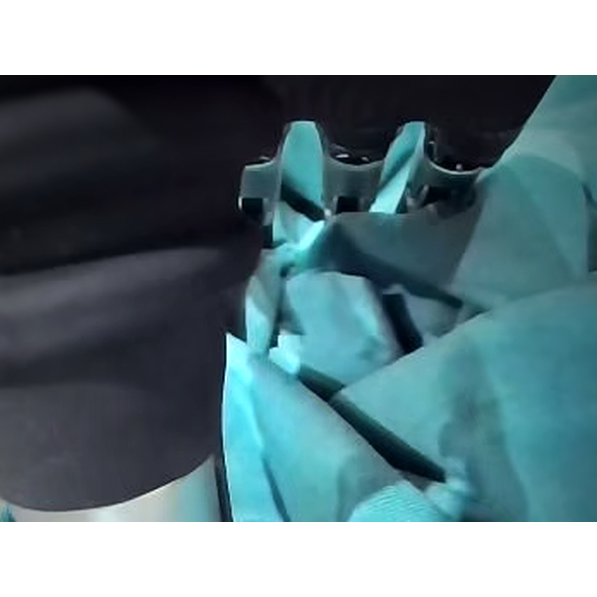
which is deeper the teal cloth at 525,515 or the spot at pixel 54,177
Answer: The teal cloth at 525,515.
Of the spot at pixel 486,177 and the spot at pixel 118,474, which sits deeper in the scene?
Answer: The spot at pixel 486,177.
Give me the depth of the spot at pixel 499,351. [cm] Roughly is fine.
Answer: 10 centimetres.
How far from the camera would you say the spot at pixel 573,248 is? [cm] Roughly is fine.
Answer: 13 centimetres.
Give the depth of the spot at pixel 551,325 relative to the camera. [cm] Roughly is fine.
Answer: 10 centimetres.
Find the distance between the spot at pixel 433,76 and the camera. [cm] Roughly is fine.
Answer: 7 centimetres.
